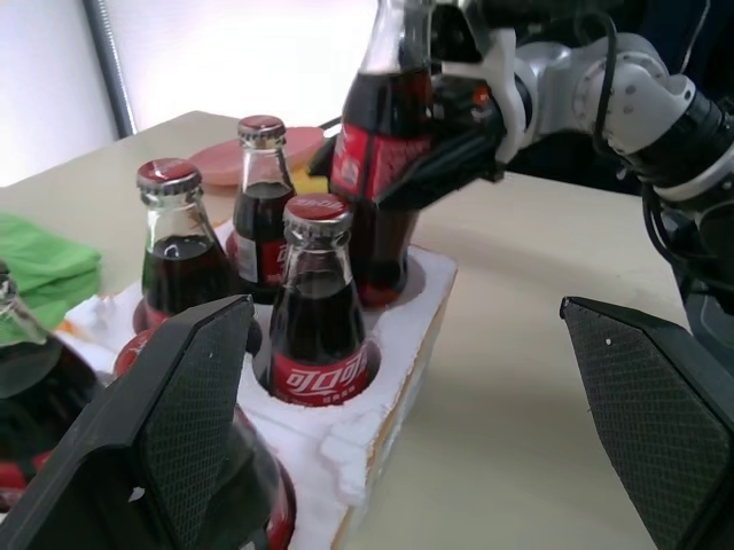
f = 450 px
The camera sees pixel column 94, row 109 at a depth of 91.3 centimetres.
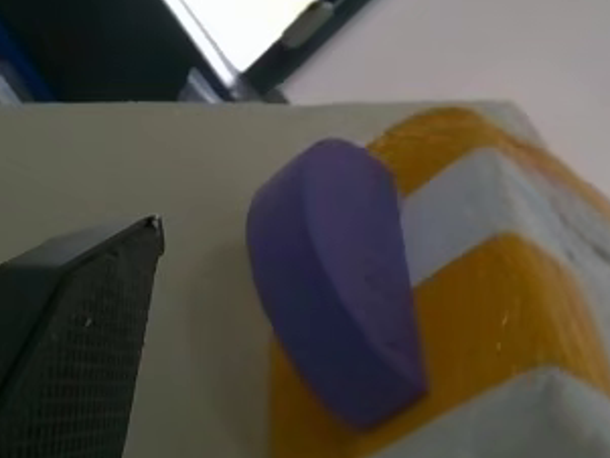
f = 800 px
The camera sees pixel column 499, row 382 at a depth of 19.5 centimetres.
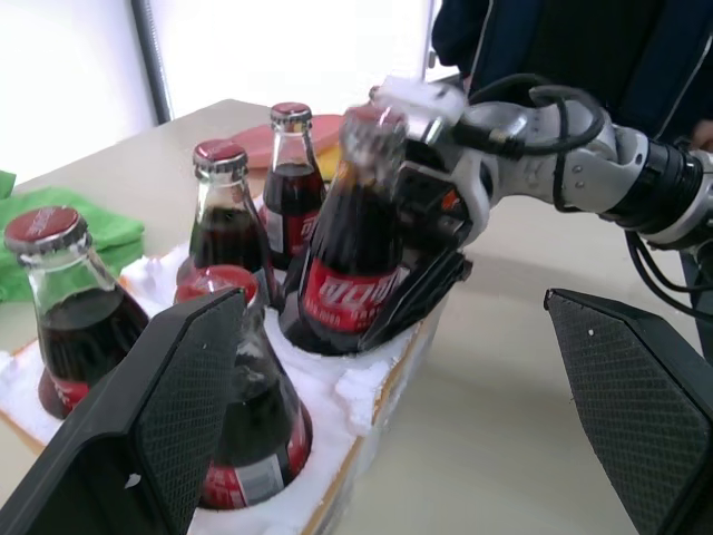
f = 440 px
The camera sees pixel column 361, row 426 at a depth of 19.8 centimetres.
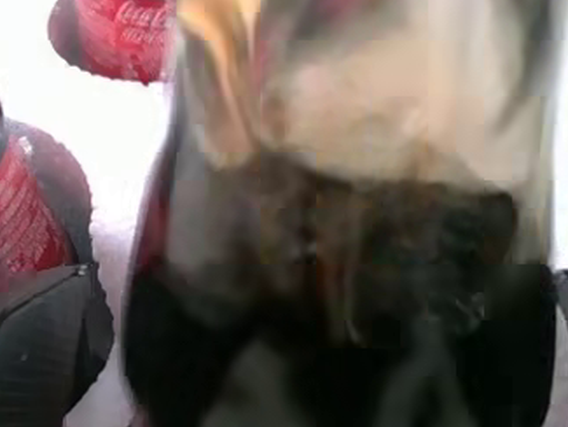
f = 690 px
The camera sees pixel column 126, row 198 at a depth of 12.8 centimetres.
